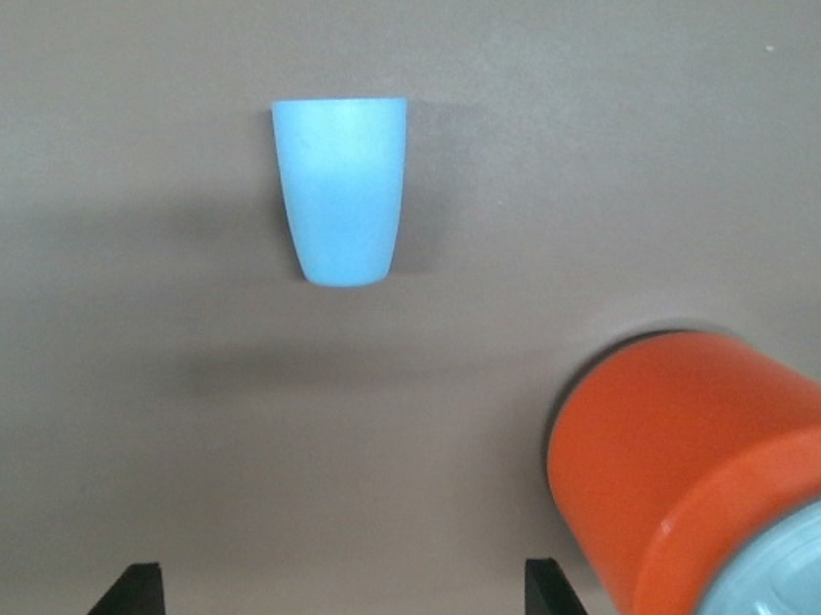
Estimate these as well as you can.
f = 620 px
### What's the physical length of the cup?
A. 2.9 inches
B. 4.1 inches
C. 5.8 inches
B

### In the real world, how wide is the cup?
A. 2.8 inches
B. 0.4 inches
C. 0.7 inches
D. 1.4 inches
A

### How do the grey lid and the cup compare, which is closer to the camera?
A. the grey lid
B. the cup
A

